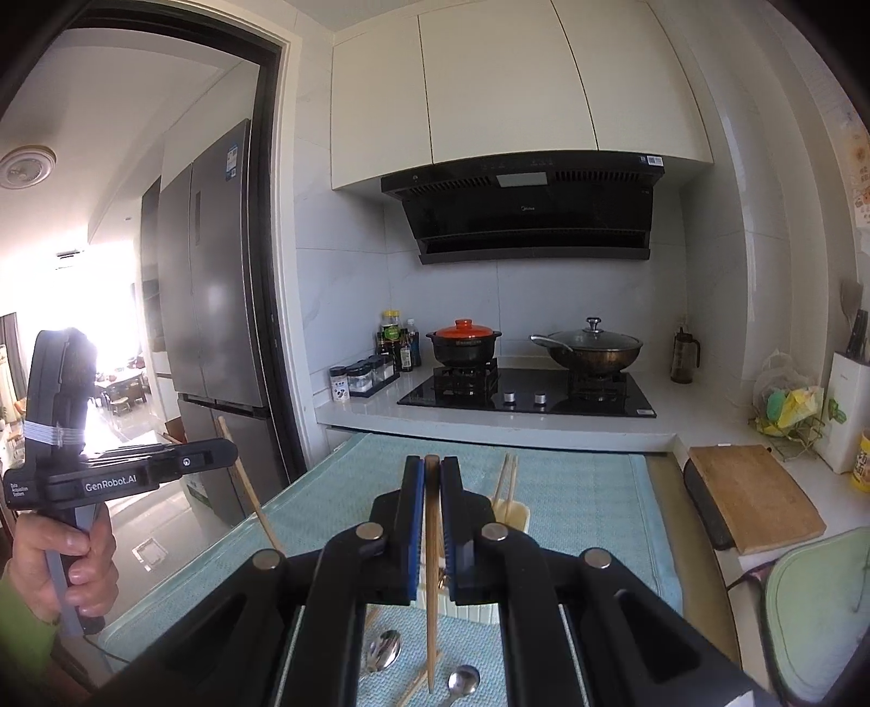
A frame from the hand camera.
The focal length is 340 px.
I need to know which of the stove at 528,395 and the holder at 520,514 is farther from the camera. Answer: the stove
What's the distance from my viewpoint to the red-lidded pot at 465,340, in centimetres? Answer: 102.6 cm
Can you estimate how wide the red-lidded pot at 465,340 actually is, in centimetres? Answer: 20.3 cm
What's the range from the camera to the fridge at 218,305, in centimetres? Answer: 101.8 cm
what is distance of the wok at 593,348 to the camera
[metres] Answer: 0.828 m
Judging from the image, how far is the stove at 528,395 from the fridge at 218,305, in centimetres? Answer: 110.9 cm
